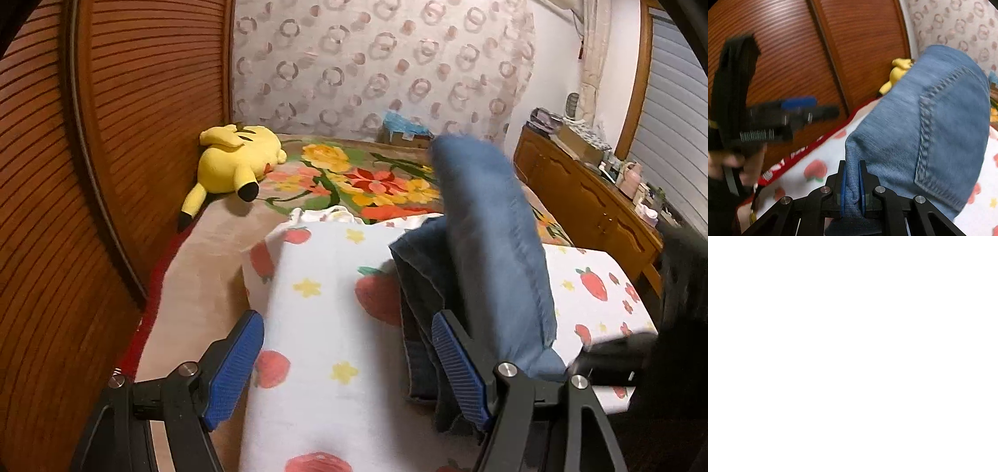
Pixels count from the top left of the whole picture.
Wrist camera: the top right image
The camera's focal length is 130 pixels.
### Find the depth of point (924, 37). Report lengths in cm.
145

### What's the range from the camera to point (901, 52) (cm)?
96

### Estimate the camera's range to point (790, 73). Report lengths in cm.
61

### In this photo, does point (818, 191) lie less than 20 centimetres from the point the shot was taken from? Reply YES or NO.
YES

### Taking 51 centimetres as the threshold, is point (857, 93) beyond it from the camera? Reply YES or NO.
YES

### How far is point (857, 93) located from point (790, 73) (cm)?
43

